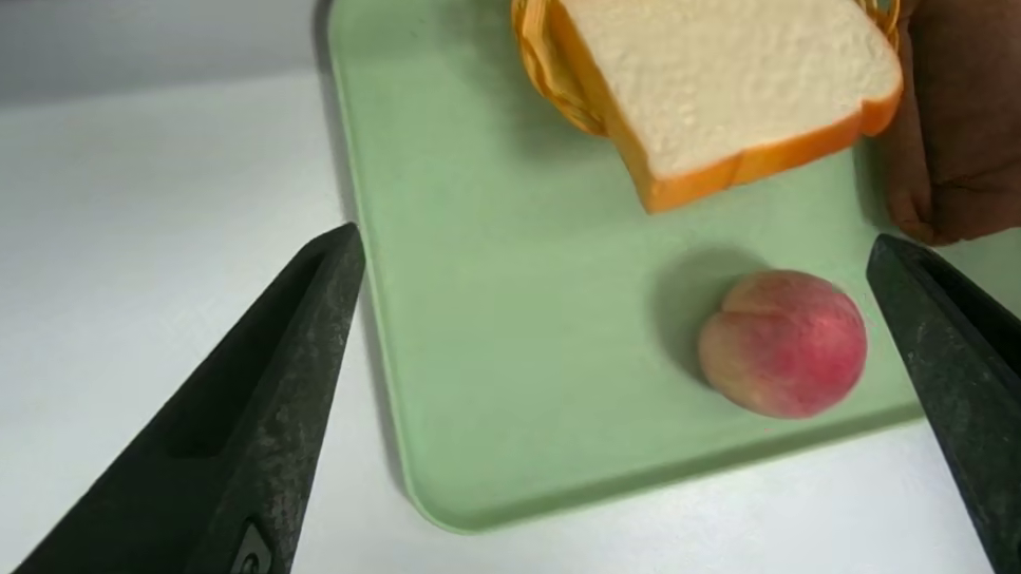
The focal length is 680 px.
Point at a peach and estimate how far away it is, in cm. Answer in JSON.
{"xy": [785, 338], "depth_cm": 29.1}
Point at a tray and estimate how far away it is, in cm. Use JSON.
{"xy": [545, 290], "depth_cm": 33.8}
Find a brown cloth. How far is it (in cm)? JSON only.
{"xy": [967, 139], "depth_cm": 33.3}
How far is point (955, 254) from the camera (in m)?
0.392
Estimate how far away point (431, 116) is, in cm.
32.4
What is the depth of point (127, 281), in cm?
29.7
